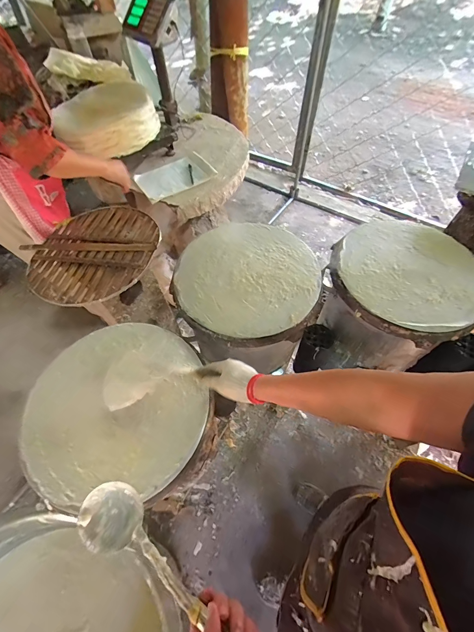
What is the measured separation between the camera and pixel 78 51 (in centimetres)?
151.1

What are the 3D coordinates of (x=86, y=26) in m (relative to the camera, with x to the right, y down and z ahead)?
(-0.900, -1.737, 1.749)

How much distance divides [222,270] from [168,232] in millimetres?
820

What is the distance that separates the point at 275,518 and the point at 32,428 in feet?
3.35

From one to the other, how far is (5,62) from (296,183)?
220.5cm

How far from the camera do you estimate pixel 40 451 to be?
0.58 m

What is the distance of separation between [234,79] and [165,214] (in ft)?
4.57

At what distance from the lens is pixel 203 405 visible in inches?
24.83

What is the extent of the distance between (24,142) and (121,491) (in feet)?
2.73

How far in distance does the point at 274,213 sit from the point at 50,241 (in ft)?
5.63

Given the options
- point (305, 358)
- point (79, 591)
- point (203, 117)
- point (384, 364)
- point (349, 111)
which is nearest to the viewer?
point (79, 591)

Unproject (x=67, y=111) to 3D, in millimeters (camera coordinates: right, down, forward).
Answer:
(-681, -822, 1173)

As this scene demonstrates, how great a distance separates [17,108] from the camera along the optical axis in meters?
0.72

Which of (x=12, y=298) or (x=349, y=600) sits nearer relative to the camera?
(x=349, y=600)

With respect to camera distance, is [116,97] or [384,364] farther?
[116,97]

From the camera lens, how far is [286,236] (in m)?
0.87

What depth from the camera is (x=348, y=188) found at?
8.288 feet

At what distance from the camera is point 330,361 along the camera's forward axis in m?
1.12

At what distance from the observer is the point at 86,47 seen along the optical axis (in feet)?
4.90

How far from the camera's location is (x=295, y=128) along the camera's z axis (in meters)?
2.42

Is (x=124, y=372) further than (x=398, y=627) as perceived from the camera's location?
Yes

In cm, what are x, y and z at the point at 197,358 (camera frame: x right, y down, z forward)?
(-9.4, 10.1, 69.2)

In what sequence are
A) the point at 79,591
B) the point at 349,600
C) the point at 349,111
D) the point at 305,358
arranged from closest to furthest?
the point at 349,600
the point at 79,591
the point at 305,358
the point at 349,111
